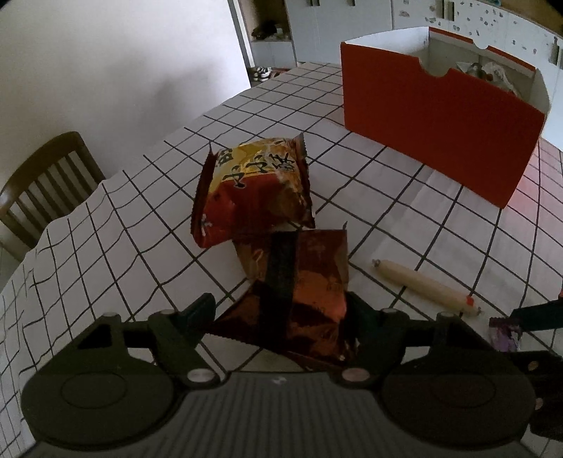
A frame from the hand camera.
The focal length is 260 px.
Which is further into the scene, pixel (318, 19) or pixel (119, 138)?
pixel (318, 19)

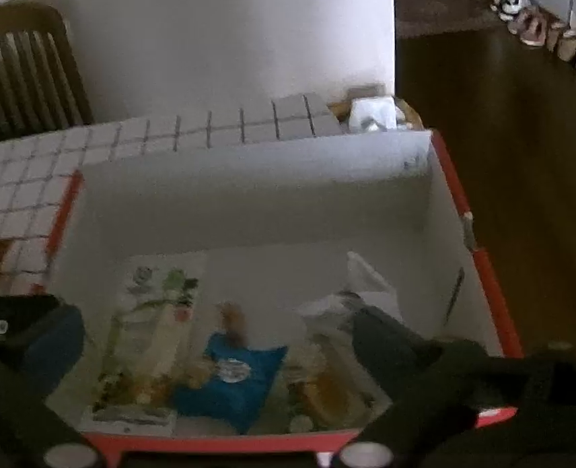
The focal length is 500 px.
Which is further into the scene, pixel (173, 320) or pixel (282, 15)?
pixel (282, 15)

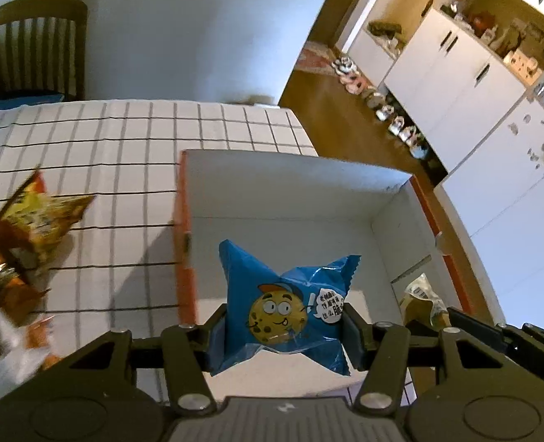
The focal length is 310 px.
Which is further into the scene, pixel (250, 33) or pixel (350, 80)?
pixel (350, 80)

